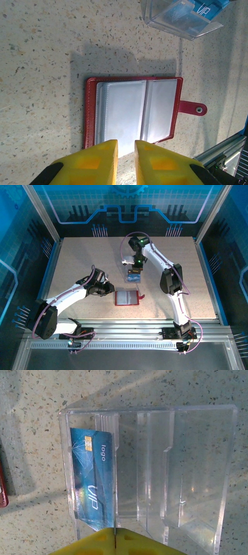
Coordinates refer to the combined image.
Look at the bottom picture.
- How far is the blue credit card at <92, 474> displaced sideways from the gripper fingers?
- left 0.6 inches
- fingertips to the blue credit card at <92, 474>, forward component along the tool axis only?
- 2.2 inches
